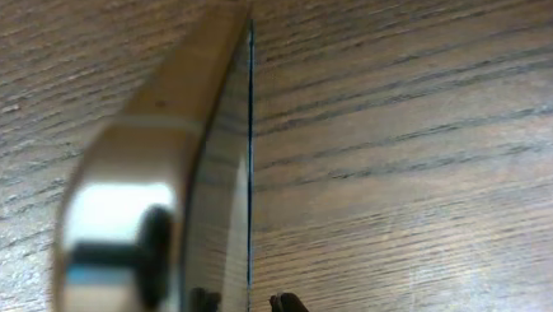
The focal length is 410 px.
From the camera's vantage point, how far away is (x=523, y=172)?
0.360 ft

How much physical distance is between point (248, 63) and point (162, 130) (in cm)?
2.3

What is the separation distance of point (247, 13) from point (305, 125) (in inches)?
1.11

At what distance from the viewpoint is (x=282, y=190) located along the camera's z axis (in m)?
0.104

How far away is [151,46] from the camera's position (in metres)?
0.085

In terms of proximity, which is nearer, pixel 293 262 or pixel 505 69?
pixel 505 69

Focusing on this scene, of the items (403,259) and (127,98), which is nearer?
(127,98)

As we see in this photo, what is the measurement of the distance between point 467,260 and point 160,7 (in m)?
0.107

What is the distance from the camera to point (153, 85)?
3.28 inches

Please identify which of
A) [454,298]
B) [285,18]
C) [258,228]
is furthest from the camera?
[454,298]

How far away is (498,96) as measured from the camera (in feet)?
0.324

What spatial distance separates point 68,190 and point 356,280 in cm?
8.3

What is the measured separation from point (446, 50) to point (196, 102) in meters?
0.055

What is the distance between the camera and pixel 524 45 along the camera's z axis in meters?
0.094

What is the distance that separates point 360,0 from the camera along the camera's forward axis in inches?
3.36

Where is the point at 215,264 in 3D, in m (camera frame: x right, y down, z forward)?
(-0.015, 0.026, 0.097)

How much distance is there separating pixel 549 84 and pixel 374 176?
0.044 metres

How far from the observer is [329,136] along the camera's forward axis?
9.9 cm

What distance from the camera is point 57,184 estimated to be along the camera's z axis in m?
0.097

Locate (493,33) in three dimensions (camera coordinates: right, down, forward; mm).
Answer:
(46, -26, 92)

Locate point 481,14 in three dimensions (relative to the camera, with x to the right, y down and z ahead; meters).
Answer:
(0.042, -0.029, 0.090)

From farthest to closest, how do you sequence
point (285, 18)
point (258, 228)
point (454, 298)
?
point (454, 298) → point (258, 228) → point (285, 18)

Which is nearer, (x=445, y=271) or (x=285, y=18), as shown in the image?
(x=285, y=18)
